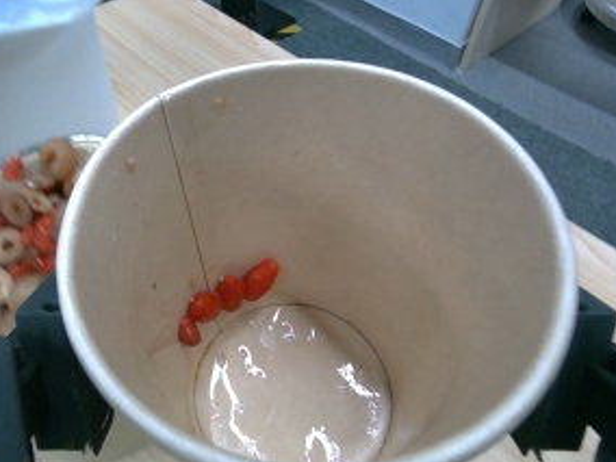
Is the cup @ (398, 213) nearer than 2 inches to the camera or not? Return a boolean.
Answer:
False
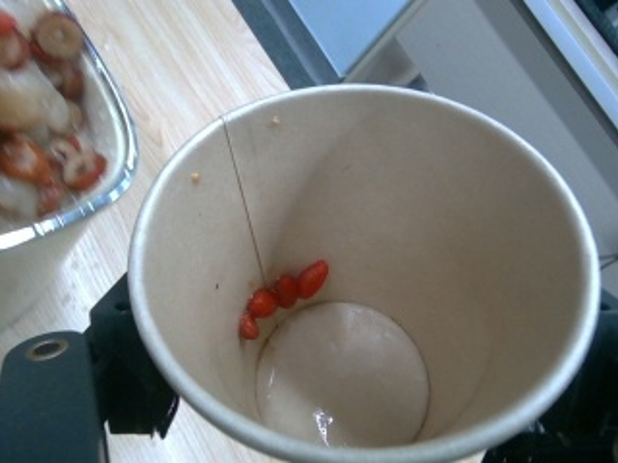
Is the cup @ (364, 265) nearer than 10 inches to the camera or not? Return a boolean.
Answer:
True
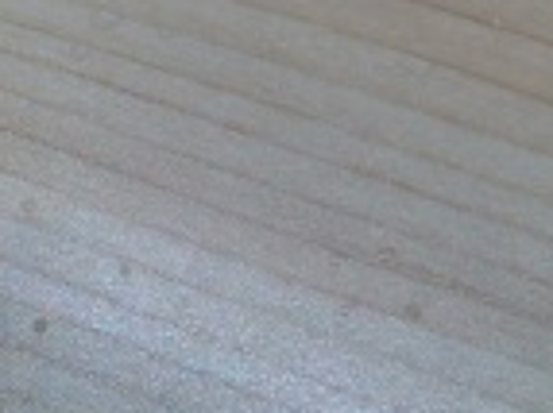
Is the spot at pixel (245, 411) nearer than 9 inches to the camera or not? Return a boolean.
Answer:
True
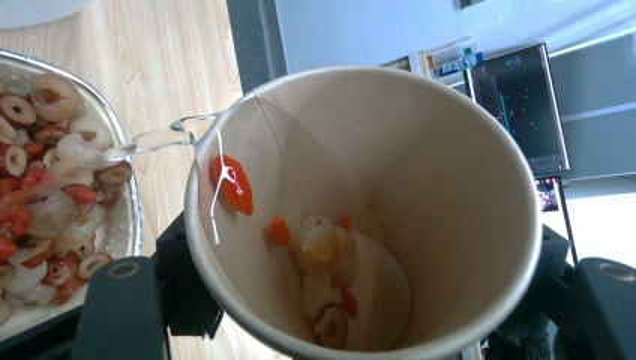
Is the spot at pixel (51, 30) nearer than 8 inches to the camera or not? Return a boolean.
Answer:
False
